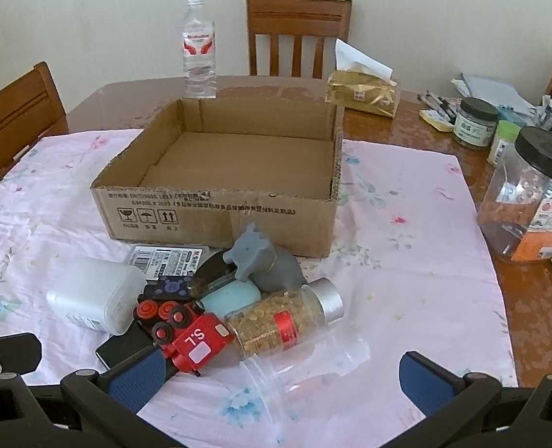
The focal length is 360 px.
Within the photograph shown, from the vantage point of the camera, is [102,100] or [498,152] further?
[102,100]

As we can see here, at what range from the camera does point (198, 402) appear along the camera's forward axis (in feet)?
0.841

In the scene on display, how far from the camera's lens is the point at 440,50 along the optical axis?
1235mm

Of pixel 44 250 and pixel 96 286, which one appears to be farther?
pixel 44 250

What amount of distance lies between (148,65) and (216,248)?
1.377 meters

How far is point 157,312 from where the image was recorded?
11.49 inches

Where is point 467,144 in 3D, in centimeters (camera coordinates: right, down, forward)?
(33.3, -14.8, 56.8)

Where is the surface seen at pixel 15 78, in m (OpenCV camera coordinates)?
(-1.394, -0.837, 1.474)

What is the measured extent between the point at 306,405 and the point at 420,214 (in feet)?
0.912

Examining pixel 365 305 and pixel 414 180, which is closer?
pixel 365 305

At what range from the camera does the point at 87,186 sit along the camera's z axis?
18.72 inches

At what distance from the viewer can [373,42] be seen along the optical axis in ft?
4.169

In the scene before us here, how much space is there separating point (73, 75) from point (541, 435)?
1928mm

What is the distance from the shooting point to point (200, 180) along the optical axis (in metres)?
0.452

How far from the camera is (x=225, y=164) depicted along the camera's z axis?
1.589 feet

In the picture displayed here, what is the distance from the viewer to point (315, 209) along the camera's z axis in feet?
1.063

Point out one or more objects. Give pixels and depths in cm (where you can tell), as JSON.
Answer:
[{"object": "gold tissue box", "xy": [362, 90], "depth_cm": 62.5}, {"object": "grey toy animal", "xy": [259, 258], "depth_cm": 29.6}, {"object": "red toy train", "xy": [188, 331], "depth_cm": 26.4}, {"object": "clear cup", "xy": [303, 365]}, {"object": "black lid", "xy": [551, 156], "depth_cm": 28.9}, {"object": "white plastic container", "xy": [93, 297], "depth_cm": 27.7}]

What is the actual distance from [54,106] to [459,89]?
1.288 meters
